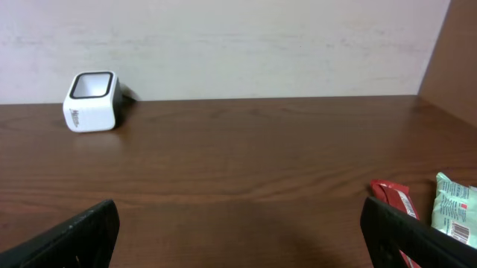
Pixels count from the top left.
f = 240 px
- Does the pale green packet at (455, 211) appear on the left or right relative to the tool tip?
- The pale green packet at (455, 211)? right.
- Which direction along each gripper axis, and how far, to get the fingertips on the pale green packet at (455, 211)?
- Move 254 millimeters to the right, 129 millimeters down and 146 millimeters forward.
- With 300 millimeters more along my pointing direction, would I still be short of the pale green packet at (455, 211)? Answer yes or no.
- no
